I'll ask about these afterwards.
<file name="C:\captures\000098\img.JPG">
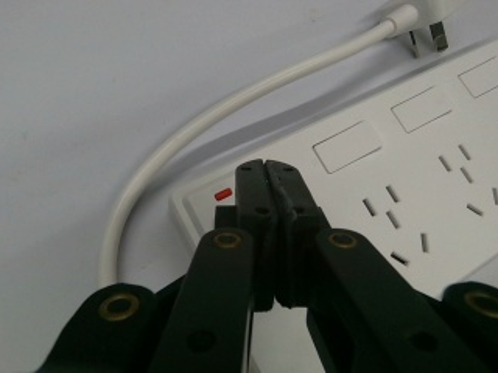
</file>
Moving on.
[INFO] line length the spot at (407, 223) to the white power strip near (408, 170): 2.3 cm
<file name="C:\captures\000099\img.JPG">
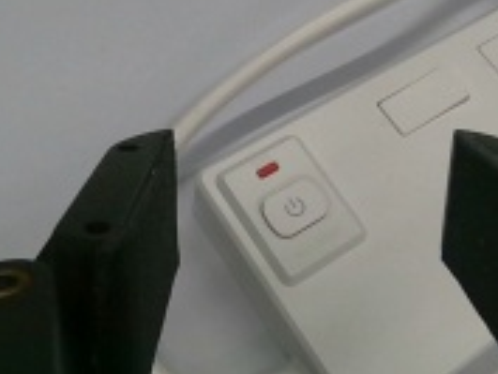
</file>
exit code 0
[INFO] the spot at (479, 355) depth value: 16.5 cm
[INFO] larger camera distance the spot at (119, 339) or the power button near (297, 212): the power button near (297, 212)
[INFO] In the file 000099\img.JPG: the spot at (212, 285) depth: 19.0 cm
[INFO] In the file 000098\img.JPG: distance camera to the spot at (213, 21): 18.0 cm
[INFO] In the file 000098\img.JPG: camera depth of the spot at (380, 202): 13.9 cm
